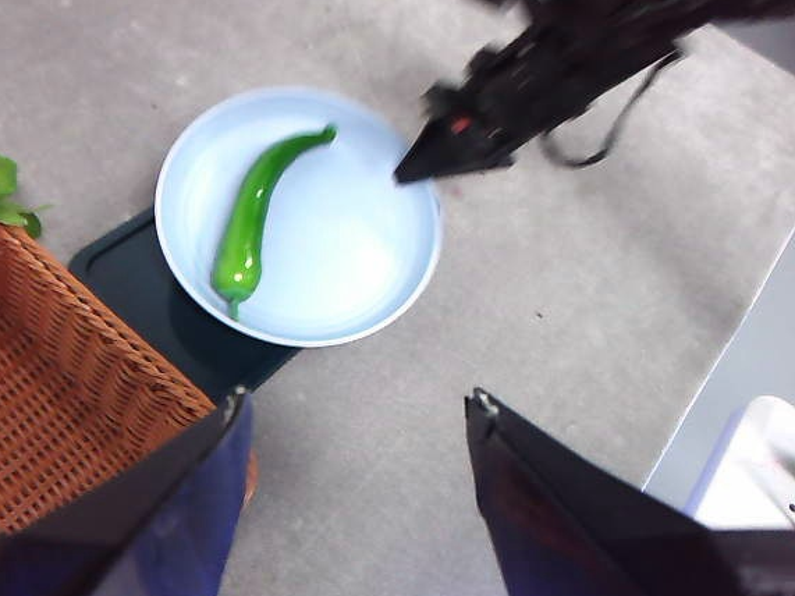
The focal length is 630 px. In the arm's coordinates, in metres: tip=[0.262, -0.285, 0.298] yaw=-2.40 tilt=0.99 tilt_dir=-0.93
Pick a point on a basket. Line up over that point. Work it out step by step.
Basket: at (39, 397)
Where the gripper would land: below the image
Offset right in the image ~ -0.162 m
Offset up in the image ~ 0.117 m
Image right, in the arm's axes = (cos(yaw), sin(yaw)) = (cos(-2.40), sin(-2.40)) = (-0.737, -0.675)
Image up, in the arm's axes = (-sin(yaw), cos(yaw)) = (0.675, -0.737)
Move = offset right * image right + offset up * image up = -0.162 * (-0.737, -0.675) + 0.117 * (0.675, -0.737) = (0.198, 0.023) m
Goal = tip + move = (0.262, -0.285) + (0.198, 0.023) = (0.460, -0.262) m
Distance to move = sqrt(0.198**2 + 0.023**2) = 0.199 m
Already lined up (within 0.02 m)? 0.199 >= 0.02, so no
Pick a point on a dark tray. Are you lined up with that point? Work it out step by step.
Dark tray: at (123, 268)
Where the gripper would land: below the image
Offset right in the image ~ -0.136 m
Offset up in the image ~ 0.223 m
Image right, in the arm's axes = (cos(yaw), sin(yaw)) = (cos(-2.40), sin(-2.40)) = (-0.737, -0.675)
Image up, in the arm's axes = (-sin(yaw), cos(yaw)) = (0.675, -0.737)
Move = offset right * image right + offset up * image up = -0.136 * (-0.737, -0.675) + 0.223 * (0.675, -0.737) = (0.251, -0.073) m
Goal = tip + move = (0.262, -0.285) + (0.251, -0.073) = (0.513, -0.358) m
Distance to move = sqrt(0.251**2 + (-0.073)**2) = 0.261 m
Lined up (within 0.02 m)? 0.261 >= 0.02, so no
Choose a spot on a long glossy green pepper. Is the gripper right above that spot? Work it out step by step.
Long glossy green pepper: at (237, 262)
Where the gripper would land: below the image
Offset right in the image ~ -0.053 m
Offset up in the image ~ 0.207 m
Image right, in the arm's axes = (cos(yaw), sin(yaw)) = (cos(-2.40), sin(-2.40)) = (-0.737, -0.675)
Image up, in the arm's axes = (-sin(yaw), cos(yaw)) = (0.675, -0.737)
Move = offset right * image right + offset up * image up = -0.053 * (-0.737, -0.675) + 0.207 * (0.675, -0.737) = (0.179, -0.117) m
Goal = tip + move = (0.262, -0.285) + (0.179, -0.117) = (0.441, -0.402) m
Distance to move = sqrt(0.179**2 + (-0.117)**2) = 0.214 m
Lined up (within 0.02 m)? 0.214 >= 0.02, so no
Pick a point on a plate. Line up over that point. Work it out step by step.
Plate: at (352, 237)
Where the gripper would land: below the image
Offset right in the image ~ 0.030 m
Offset up in the image ~ 0.265 m
Image right, in the arm's axes = (cos(yaw), sin(yaw)) = (cos(-2.40), sin(-2.40)) = (-0.737, -0.675)
Image up, in the arm's axes = (-sin(yaw), cos(yaw)) = (0.675, -0.737)
Move = offset right * image right + offset up * image up = 0.030 * (-0.737, -0.675) + 0.265 * (0.675, -0.737) = (0.157, -0.216) m
Goal = tip + move = (0.262, -0.285) + (0.157, -0.216) = (0.419, -0.501) m
Distance to move = sqrt(0.157**2 + (-0.216)**2) = 0.267 m
Already lined up (within 0.02 m)? 0.267 >= 0.02, so no
